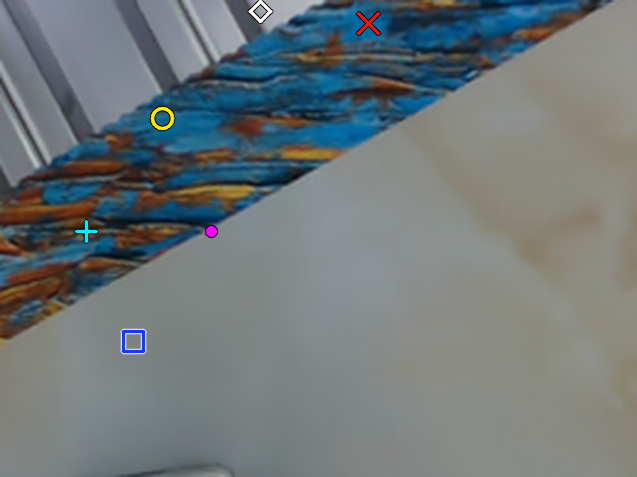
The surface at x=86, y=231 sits 43.9 cm from the camera.
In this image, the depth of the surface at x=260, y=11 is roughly 46.1 cm.
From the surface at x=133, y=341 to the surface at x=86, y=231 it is 4.8 cm.
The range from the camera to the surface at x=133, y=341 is 43.4 cm.
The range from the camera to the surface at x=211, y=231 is 44.4 cm.
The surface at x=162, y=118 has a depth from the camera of 44.9 cm.
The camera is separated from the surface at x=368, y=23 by 46.2 cm.
